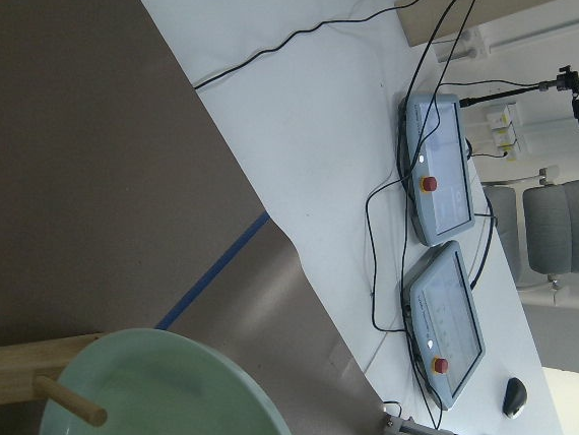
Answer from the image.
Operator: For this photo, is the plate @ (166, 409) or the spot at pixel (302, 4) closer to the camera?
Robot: plate @ (166, 409)
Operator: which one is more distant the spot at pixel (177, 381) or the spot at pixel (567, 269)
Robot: spot at pixel (567, 269)
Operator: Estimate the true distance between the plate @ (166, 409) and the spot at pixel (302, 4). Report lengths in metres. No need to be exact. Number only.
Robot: 0.65
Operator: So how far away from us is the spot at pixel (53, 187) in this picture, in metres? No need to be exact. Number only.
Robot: 0.37
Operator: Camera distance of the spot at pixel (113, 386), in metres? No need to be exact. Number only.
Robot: 0.28
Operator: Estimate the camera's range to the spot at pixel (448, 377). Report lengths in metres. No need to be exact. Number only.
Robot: 0.96
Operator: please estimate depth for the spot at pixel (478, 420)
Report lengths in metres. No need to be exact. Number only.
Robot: 1.13
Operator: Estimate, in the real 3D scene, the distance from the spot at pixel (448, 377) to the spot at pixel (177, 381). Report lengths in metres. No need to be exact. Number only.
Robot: 0.84
